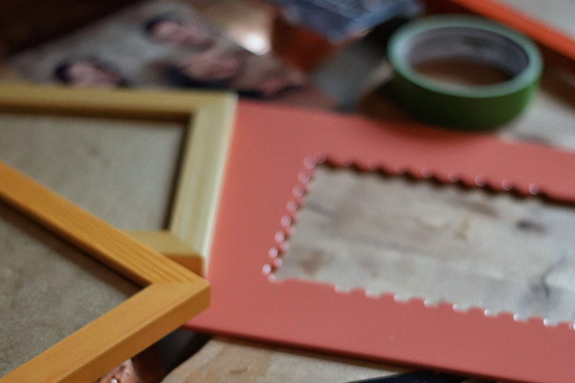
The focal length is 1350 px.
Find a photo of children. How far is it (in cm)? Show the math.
Pixel: (158, 55)
Endpoints: (16, 55), (303, 75)
Apparent size = √((303 - 16)² + (75 - 55)²) = 288 px
True size ≈ 18.3 cm
Depth = focal length · true size / apparent size = 1350 · 18.3 / 288 = 85.8 cm
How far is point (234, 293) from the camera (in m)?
0.704
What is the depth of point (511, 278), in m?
0.719
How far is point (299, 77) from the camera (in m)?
0.851
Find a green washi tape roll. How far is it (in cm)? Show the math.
Pixel: (470, 52)
Endpoints: (389, 59), (537, 81)
Apparent size = √((537 - 389)² + (81 - 59)²) = 150 px
True size ≈ 9.2 cm
Depth = focal length · true size / apparent size = 1350 · 9.2 / 150 = 82.8 cm
